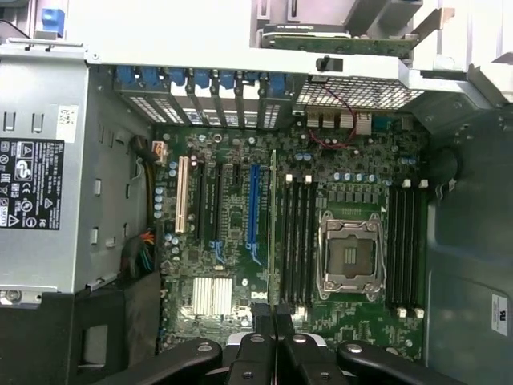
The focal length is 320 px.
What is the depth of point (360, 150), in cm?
37.4
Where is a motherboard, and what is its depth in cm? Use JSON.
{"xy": [301, 216], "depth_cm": 36.7}
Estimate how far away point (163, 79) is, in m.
0.261
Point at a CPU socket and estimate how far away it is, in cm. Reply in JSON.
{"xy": [349, 266], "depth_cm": 36.5}
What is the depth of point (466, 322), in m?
0.300
